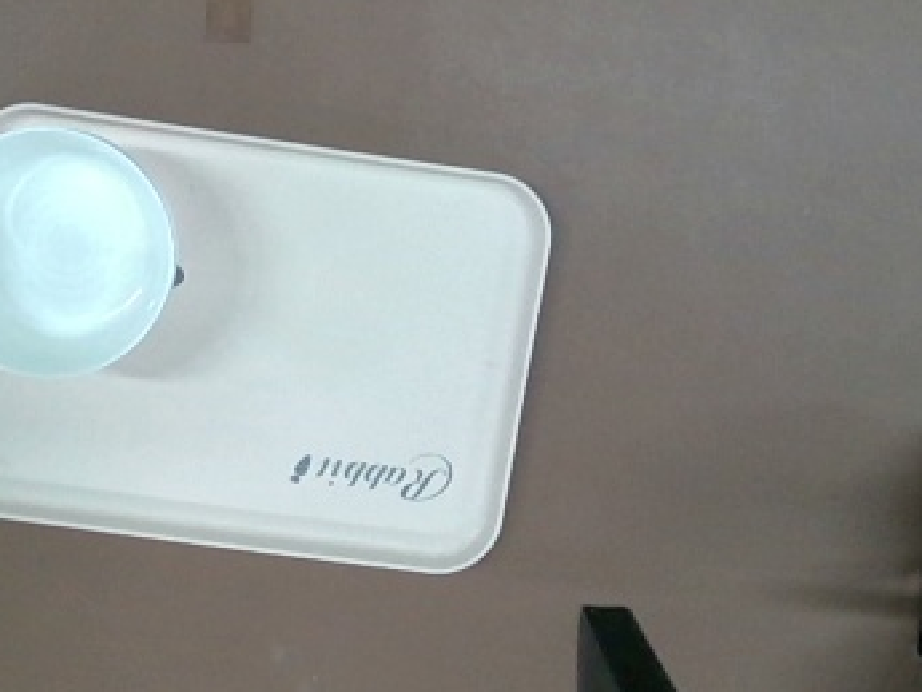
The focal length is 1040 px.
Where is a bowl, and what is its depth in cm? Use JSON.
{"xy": [46, 249], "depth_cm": 52.7}
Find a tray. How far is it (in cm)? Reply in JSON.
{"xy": [335, 388], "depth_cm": 56.1}
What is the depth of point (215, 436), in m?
0.561
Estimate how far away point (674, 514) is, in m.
0.580
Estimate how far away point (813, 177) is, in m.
0.563
